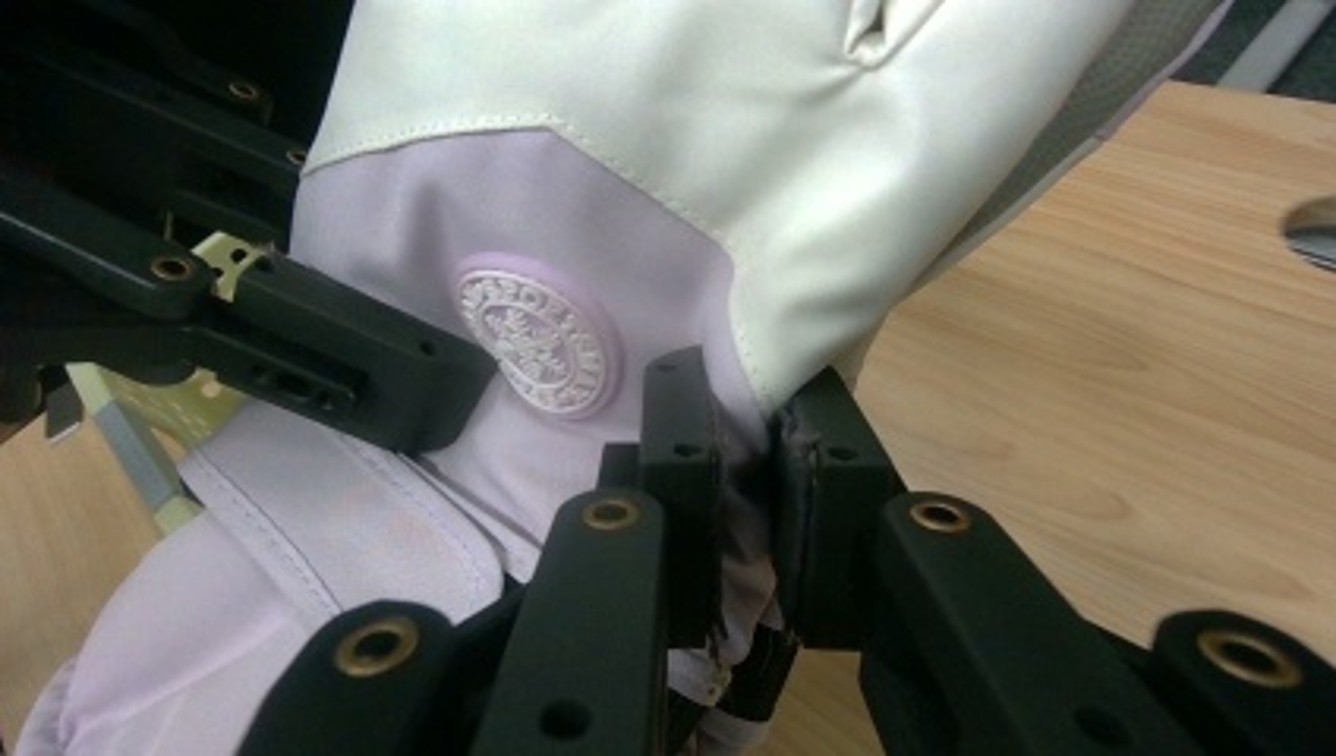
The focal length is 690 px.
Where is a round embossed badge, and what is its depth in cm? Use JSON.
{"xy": [537, 322], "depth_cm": 9.8}
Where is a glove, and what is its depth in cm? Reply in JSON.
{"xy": [619, 181], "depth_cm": 8.8}
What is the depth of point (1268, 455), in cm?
24.0
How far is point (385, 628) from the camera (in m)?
0.057
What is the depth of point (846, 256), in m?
0.085
